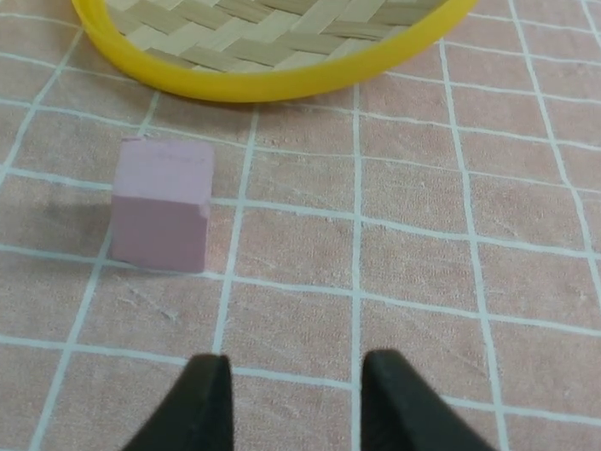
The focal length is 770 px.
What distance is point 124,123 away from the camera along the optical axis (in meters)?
0.35

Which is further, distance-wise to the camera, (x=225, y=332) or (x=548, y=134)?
(x=548, y=134)

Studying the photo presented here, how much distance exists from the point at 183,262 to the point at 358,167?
101 millimetres

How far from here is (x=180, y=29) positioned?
0.40 m

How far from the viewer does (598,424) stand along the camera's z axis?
264mm

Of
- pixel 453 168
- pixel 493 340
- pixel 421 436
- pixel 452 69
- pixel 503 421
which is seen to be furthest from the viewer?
pixel 452 69

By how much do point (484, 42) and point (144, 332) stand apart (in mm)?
279

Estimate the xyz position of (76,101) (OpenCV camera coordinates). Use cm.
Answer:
(-10.4, -5.8, 35.3)

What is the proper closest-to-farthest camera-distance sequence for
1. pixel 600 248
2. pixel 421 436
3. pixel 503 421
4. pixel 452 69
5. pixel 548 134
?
pixel 421 436, pixel 503 421, pixel 600 248, pixel 548 134, pixel 452 69

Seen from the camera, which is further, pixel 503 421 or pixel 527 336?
pixel 527 336

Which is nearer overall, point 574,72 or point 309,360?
point 309,360

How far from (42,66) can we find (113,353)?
175 mm

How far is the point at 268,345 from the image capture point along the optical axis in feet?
0.88

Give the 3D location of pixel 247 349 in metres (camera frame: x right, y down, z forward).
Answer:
(-0.018, 0.043, 0.266)

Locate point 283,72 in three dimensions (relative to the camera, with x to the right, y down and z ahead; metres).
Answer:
(-0.008, -0.068, 0.342)

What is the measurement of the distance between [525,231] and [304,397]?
131mm

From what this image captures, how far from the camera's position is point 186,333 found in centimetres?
26.7

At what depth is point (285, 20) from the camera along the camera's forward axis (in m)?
0.40

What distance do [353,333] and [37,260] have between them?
118mm

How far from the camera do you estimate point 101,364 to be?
253 millimetres

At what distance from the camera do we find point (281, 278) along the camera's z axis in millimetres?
291

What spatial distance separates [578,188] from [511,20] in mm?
155

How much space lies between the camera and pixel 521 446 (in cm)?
25.3
